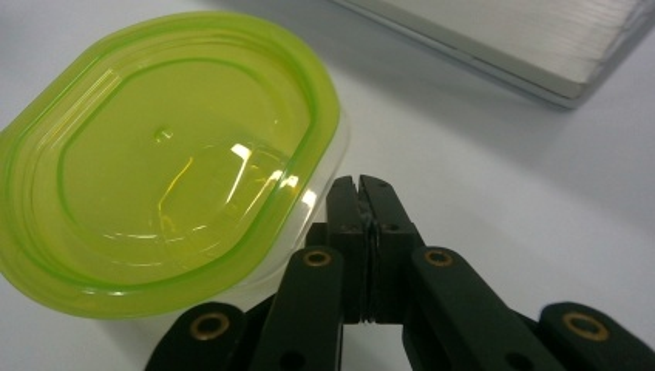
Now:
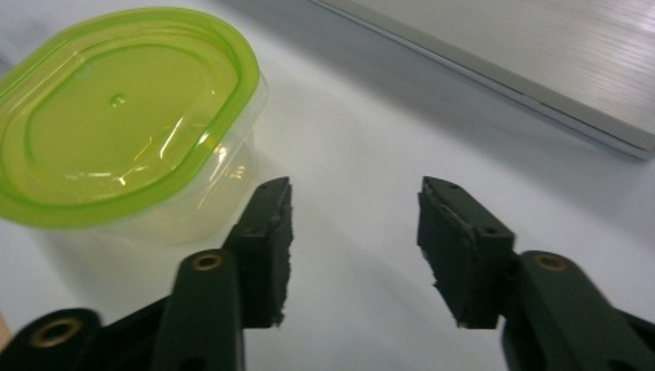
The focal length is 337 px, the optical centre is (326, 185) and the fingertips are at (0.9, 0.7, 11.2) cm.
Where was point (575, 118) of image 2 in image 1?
[505, 70]
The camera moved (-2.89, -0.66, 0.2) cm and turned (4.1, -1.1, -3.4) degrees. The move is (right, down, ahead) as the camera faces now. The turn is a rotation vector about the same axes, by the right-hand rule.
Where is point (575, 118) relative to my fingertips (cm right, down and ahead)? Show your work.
In image 1: (505, 70)
Lens distortion: small
Without the rotation = (505, 70) rotated by (-4.1, 1.1, 3.4) degrees = (515, 106)
Parallax in x = 515 - 575 = -60 px
Pixels from centre = 515 - 326 = 189 px
Depth = (focal length * move right - pixels from centre * move ahead) / parallax = (337 * (-2.89) - 189 * 0.2) / (-60) = (-973.93 - 37.8) / (-60) = -1011.73 / (-60) = 16.9 cm
Right of the camera = (x - centre x) * depth / focal length = (575 - 326) * 16.9 / 337 = 12.5 cm
Down from the camera = (y - centre y) * depth / focal length = (118 - 185) * 16.9 / 337 = -3.4 cm
From the fingertips = (right, down, depth) - fingertips = (12.5, -3.4, 16.9) - (0.9, 0.7, 11.2) = (11.6, -4.1, 5.7) cm
If I closed now, would that point be between the fingertips? no
